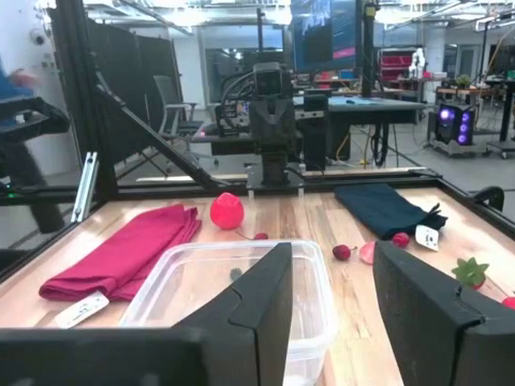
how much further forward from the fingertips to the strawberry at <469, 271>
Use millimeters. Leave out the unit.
254
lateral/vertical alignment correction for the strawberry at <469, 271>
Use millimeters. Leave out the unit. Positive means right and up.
187, -172
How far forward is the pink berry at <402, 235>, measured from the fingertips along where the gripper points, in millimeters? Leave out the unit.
374
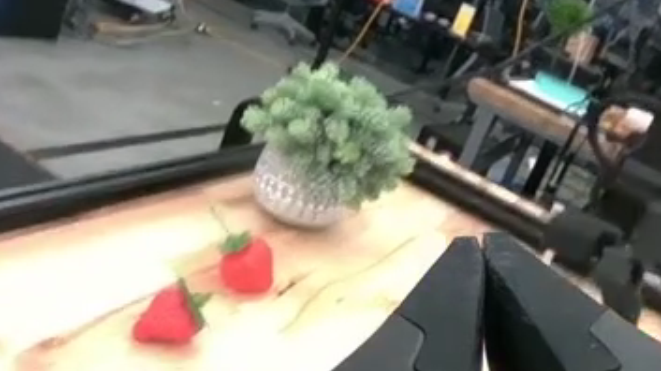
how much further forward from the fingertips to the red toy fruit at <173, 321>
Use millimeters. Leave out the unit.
194
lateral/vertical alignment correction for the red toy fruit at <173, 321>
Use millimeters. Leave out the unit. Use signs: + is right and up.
-152, -150
